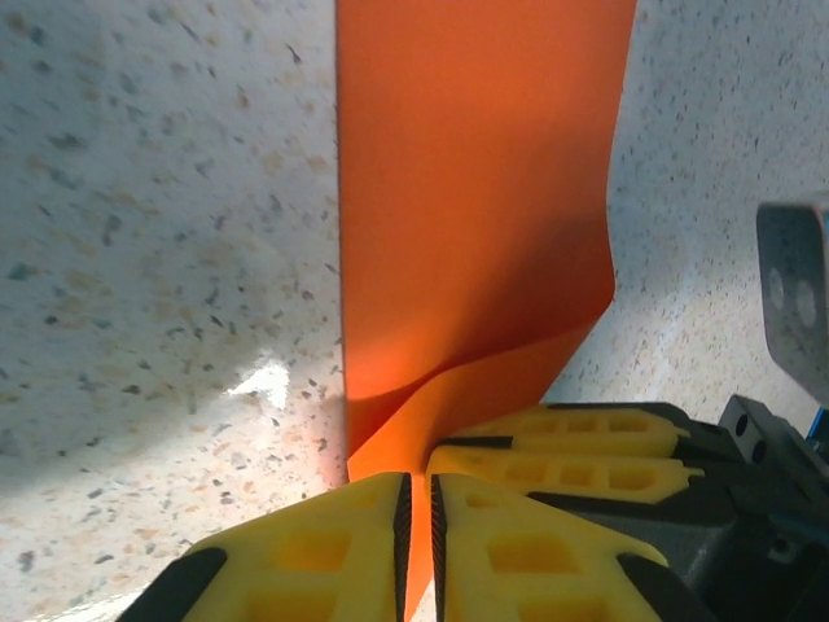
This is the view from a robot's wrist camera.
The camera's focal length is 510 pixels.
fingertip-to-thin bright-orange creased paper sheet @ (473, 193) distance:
0.072 m
